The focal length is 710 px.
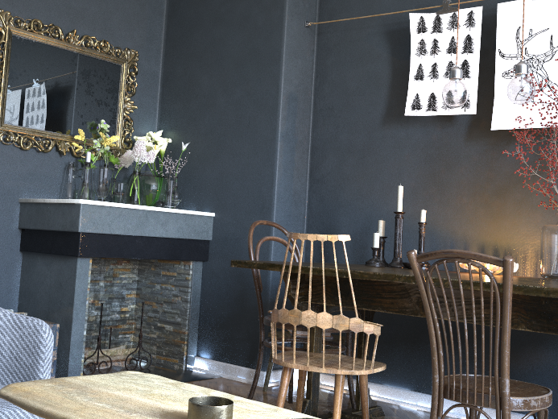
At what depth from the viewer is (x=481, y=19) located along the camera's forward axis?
3.63 metres

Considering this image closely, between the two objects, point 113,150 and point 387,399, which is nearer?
point 387,399

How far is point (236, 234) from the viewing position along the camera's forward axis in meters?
4.32

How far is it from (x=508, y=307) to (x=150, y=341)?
2972 mm

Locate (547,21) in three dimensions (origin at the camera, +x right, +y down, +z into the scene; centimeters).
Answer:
(127, -90, 342)

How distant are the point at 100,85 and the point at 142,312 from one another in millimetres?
1451

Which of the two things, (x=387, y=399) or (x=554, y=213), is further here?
(x=387, y=399)

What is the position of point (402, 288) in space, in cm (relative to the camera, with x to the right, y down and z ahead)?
(47, 30, 279)

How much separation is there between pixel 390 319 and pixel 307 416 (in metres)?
2.92

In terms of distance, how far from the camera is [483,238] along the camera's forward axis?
3649 mm

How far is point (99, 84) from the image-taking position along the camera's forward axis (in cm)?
447

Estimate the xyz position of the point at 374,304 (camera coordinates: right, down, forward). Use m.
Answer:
(0.37, 0.38, 2.86)

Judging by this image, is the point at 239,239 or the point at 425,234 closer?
the point at 425,234

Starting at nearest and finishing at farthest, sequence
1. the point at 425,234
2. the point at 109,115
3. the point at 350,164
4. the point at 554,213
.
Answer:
1. the point at 554,213
2. the point at 425,234
3. the point at 350,164
4. the point at 109,115

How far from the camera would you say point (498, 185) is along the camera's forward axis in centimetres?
362

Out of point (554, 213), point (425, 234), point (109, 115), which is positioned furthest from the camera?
point (109, 115)

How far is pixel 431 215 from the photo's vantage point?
12.6 ft

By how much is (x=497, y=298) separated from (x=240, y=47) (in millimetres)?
2798

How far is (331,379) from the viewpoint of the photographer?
4135mm

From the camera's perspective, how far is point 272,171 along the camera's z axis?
4174mm

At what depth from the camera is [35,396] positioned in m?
1.09

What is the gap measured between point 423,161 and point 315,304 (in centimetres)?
118

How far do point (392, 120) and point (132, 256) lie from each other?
1.65 m
